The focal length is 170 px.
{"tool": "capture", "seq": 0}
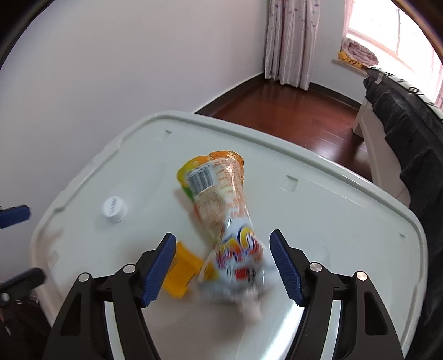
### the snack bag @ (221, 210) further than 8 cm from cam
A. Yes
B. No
A. Yes

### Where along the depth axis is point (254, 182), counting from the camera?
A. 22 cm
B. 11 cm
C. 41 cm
A. 22 cm

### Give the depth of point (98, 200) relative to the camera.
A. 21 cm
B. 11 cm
A. 21 cm

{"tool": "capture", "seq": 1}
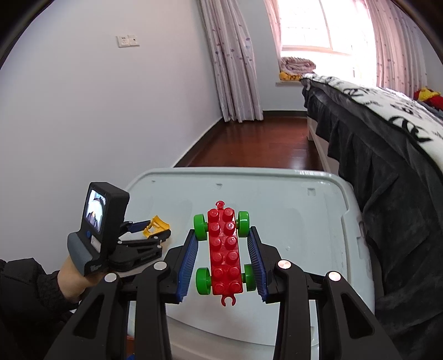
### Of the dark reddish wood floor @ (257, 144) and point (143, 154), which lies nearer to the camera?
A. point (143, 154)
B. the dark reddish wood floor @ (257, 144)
A. point (143, 154)

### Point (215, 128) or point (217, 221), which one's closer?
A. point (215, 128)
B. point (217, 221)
B. point (217, 221)

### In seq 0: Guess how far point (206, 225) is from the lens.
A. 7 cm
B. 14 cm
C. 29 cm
B. 14 cm

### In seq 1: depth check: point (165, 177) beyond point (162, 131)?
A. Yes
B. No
B. No

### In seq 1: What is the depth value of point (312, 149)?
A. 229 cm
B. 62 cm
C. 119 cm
C. 119 cm

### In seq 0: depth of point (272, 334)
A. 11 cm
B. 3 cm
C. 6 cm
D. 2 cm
A. 11 cm

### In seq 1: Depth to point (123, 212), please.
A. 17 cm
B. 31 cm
A. 17 cm

